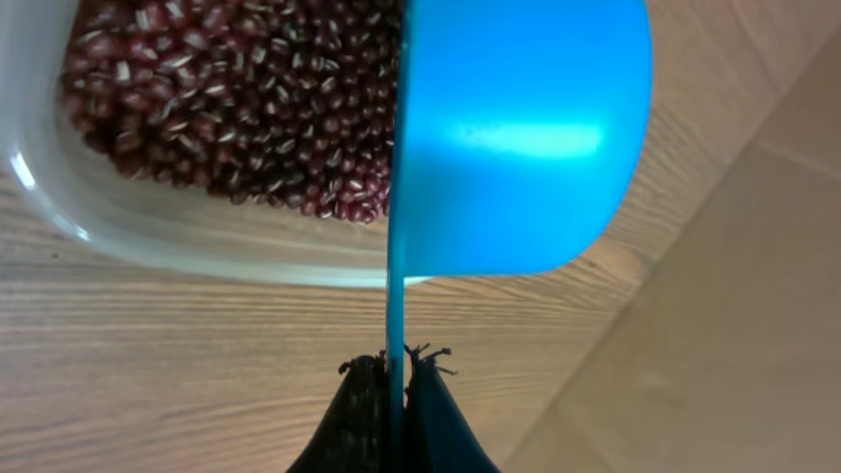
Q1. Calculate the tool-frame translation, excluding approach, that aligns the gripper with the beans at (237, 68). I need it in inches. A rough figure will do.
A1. left by 2 in and up by 2 in

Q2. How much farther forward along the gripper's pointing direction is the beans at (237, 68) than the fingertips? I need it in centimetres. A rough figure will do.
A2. around 7 cm

